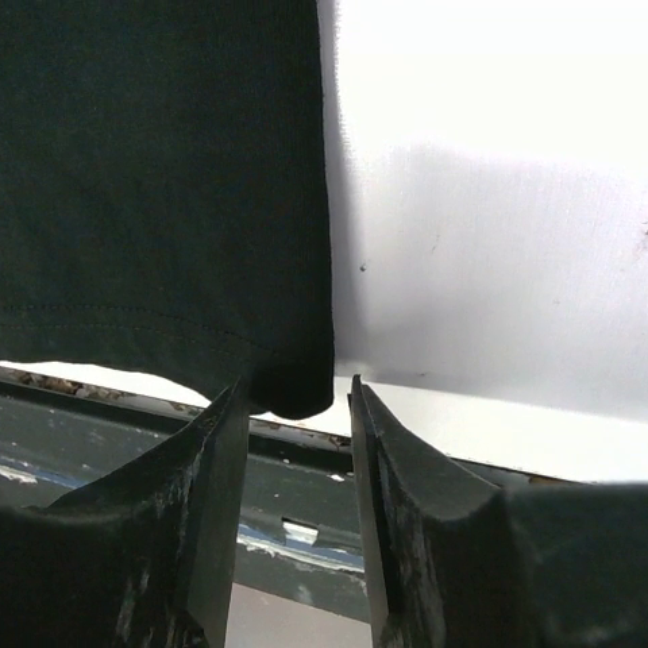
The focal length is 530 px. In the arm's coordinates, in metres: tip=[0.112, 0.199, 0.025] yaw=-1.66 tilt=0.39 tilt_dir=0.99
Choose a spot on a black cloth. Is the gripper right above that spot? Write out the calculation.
Black cloth: pixel (105, 199)
Going straight down, the gripper lands at: (312, 363)
Gap right in the picture ~ -0.061 m
Gap up in the picture ~ 0.044 m
Picture right, in the arm's axes = (cos(yaw), sin(yaw)) = (cos(-1.66), sin(-1.66)) = (-0.089, -0.996)
Picture up, in the arm's axes = (-sin(yaw), cos(yaw)) = (0.996, -0.089)
Move = gap right * picture right + gap up * picture up = -0.061 * (-0.089, -0.996) + 0.044 * (0.996, -0.089) = (0.049, 0.057) m
New position = tip + move = (0.112, 0.199) + (0.049, 0.057) = (0.161, 0.256) m
Distance to move = sqrt(0.049**2 + 0.057**2) = 0.075 m
Lined up (within 0.02 m)? 0.075 >= 0.02, so no
